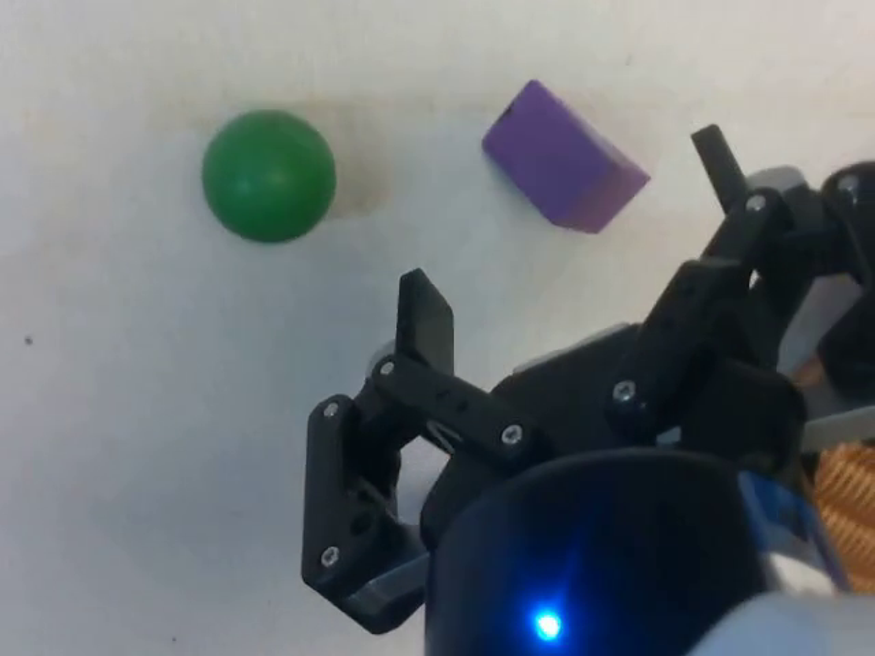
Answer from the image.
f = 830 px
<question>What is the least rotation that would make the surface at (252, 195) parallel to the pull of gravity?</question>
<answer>Approximately 83°.</answer>
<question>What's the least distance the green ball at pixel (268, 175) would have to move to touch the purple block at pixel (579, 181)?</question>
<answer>Approximately 0.052 m.</answer>
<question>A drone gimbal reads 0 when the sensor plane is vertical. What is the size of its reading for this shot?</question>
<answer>Approximately 59°.</answer>
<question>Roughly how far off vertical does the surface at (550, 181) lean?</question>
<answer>Approximately 45°.</answer>
